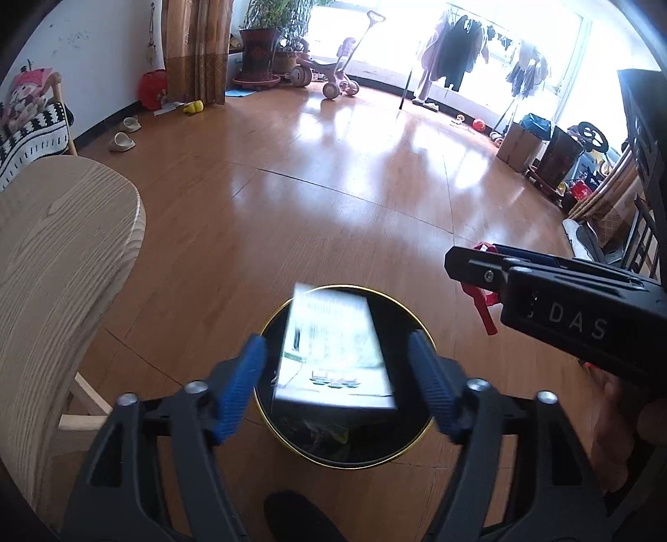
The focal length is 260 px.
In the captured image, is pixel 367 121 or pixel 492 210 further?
pixel 367 121

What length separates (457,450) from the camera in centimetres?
45.2

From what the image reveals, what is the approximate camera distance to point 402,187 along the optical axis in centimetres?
107.0

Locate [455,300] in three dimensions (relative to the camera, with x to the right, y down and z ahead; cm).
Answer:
(37.8, 9.4, 73.6)

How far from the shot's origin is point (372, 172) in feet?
3.623

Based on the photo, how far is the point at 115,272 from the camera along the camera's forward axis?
0.110 m

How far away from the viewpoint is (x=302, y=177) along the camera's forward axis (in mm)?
974

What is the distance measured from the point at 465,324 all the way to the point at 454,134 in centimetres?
197.2

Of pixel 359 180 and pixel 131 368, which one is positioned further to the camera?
pixel 359 180

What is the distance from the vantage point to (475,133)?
87.29 inches

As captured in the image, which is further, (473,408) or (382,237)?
(382,237)

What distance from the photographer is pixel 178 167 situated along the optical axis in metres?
0.906

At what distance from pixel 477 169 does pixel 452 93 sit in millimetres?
1520

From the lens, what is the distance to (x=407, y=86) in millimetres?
1919

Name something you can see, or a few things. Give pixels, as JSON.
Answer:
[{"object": "round light-wood table", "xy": [54, 259]}, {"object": "red crumpled strip", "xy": [484, 300]}, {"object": "dark shoe", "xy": [300, 517]}]

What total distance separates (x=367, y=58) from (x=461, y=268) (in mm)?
3178

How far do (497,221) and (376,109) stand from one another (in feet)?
4.590

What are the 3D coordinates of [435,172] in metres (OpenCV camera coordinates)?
(0.553, -0.537, 1.260)
